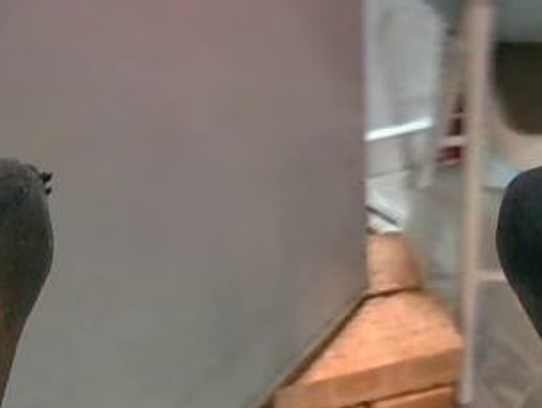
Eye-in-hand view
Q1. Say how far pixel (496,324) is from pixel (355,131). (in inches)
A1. 18.5 in

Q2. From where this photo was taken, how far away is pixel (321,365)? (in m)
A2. 0.805 m

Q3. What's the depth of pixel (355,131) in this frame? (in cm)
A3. 69.3 cm

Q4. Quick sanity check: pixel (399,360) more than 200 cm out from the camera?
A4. No

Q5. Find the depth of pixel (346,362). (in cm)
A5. 80.6 cm

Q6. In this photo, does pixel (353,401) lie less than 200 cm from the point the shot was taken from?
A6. Yes

